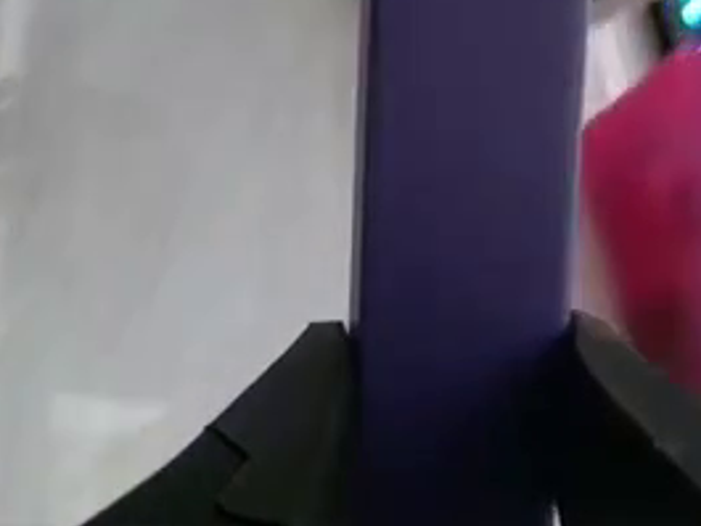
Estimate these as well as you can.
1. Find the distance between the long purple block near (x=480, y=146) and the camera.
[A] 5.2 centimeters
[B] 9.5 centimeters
B
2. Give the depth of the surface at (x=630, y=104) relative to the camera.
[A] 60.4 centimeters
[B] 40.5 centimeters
B
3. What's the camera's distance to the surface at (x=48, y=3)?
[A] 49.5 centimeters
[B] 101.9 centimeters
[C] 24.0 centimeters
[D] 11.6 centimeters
C
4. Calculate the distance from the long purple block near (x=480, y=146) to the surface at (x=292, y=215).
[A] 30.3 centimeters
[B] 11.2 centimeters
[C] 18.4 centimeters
C
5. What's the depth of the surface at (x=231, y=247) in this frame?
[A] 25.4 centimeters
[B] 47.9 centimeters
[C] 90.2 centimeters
A
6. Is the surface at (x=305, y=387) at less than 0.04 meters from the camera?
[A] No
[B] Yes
A
